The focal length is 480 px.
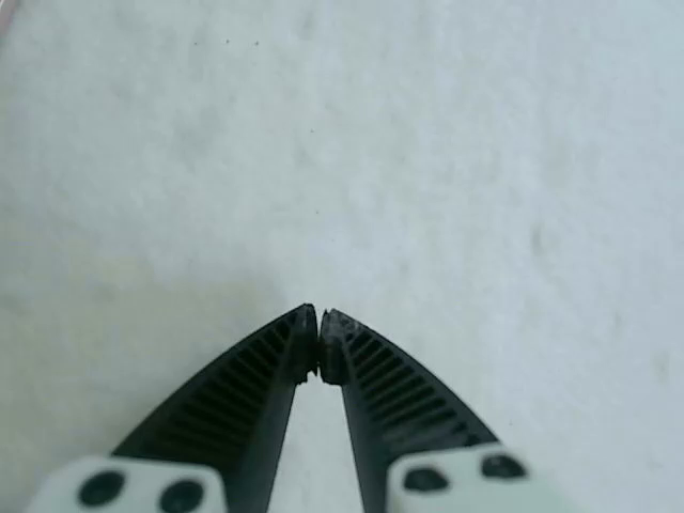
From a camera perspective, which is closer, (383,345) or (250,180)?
(383,345)

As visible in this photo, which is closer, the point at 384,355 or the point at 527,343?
the point at 384,355

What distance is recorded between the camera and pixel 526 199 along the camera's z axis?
0.611 ft

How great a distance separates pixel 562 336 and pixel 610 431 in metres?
0.045

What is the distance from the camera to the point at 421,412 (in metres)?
0.097

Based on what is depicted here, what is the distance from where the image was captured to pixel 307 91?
0.172 meters

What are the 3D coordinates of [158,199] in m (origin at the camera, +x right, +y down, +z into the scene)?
(-0.063, -0.019, 0.158)

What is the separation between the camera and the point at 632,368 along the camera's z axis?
0.194 metres

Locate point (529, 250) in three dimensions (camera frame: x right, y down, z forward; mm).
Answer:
(68, -2, 185)

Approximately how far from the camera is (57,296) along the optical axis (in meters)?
0.146

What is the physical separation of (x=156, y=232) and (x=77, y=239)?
0.023 meters

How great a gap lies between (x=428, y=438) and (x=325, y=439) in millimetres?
87

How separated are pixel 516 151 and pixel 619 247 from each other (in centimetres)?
5.7

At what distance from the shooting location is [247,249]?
161 millimetres

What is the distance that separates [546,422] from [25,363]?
18.1 cm

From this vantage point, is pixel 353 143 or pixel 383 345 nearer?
pixel 383 345

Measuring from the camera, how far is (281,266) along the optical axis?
162 mm

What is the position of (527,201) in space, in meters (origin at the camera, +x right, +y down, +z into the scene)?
(0.067, -0.021, 0.186)

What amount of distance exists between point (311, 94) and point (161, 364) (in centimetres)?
10.4

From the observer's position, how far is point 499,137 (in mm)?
186

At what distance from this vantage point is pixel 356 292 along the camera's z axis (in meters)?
0.167
